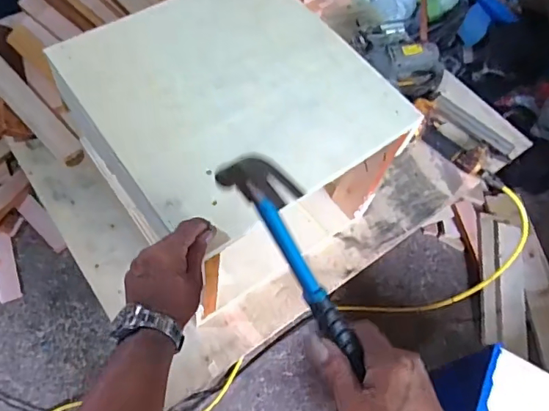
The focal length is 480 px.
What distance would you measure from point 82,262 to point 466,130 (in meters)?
0.898

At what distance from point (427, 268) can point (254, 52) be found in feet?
3.589

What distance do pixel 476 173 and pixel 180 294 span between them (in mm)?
816

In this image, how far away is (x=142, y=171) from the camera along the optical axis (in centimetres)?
61.1

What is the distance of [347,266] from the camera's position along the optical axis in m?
0.939

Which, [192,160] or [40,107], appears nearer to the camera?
[192,160]

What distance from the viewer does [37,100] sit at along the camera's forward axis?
969 mm

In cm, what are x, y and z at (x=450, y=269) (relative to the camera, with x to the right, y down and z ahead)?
(55.9, 20.6, 159.3)

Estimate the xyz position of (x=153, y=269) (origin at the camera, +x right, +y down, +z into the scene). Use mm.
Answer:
(-128, 68, 500)

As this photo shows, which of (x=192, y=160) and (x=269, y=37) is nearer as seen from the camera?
(x=192, y=160)

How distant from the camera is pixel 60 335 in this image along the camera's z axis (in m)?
1.319

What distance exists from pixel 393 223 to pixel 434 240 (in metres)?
0.672

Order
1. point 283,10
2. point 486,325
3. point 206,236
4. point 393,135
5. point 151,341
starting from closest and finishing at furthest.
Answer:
point 151,341 → point 206,236 → point 393,135 → point 283,10 → point 486,325

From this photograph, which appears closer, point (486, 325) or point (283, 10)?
point (283, 10)

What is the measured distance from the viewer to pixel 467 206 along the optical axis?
163.7 centimetres

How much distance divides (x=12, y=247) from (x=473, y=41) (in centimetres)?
205.6

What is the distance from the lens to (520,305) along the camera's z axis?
60.17 inches

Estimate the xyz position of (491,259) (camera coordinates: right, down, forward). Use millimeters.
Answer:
(682, 171, 1582)

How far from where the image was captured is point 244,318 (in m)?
0.863

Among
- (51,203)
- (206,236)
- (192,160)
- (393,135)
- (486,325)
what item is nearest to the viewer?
(206,236)

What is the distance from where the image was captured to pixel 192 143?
650 millimetres

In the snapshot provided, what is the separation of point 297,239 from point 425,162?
383 millimetres

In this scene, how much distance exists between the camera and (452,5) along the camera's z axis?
6.601 ft
